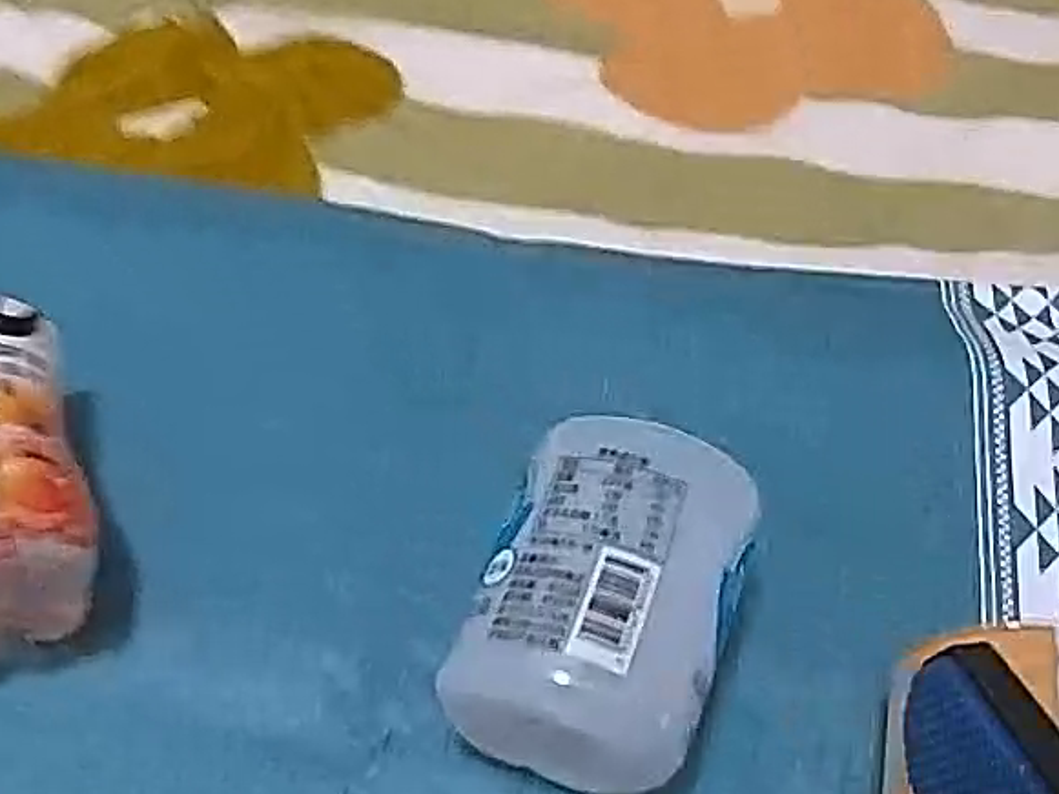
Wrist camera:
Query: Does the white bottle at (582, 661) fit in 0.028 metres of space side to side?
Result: no
